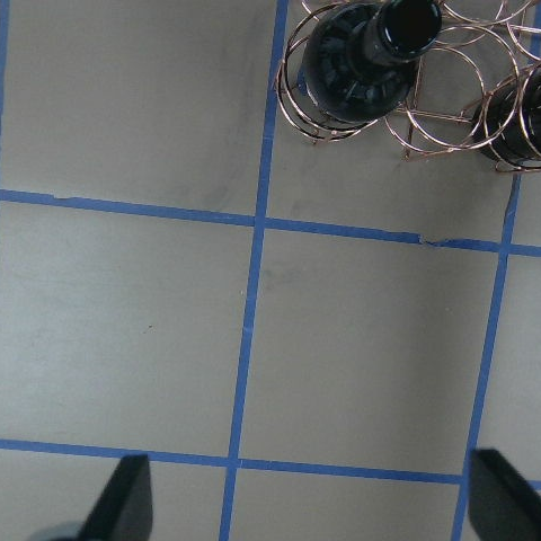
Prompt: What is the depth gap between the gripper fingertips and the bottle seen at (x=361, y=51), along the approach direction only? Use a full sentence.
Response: The fingertips would draw level with the bottle seen at (x=361, y=51) after a forward move of 12.6 cm.

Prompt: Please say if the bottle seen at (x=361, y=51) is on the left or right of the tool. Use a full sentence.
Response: To reach the bottle seen at (x=361, y=51), the hand has to go right.

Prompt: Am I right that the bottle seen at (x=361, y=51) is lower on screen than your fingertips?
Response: No.

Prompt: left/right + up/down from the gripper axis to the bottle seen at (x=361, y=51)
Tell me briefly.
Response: Shift 3.7 cm right and 16.2 cm up.

